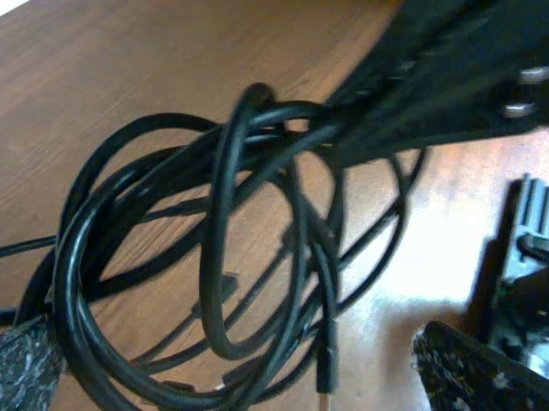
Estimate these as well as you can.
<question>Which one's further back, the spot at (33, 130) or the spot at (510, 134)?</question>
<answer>The spot at (33, 130) is deeper.</answer>
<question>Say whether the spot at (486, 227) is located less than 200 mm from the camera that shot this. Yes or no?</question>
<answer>No.</answer>
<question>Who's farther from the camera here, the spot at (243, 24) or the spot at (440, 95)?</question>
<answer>I'd go with the spot at (243, 24).</answer>
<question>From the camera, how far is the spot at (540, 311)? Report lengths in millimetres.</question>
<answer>The camera is 372 mm from the spot at (540, 311).</answer>
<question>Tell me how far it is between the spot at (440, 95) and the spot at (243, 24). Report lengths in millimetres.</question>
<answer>It comes to 569 mm.</answer>
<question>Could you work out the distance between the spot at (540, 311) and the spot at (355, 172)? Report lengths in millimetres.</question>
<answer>Looks like 242 mm.</answer>
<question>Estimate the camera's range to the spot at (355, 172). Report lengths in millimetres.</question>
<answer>Maybe 493 mm.</answer>
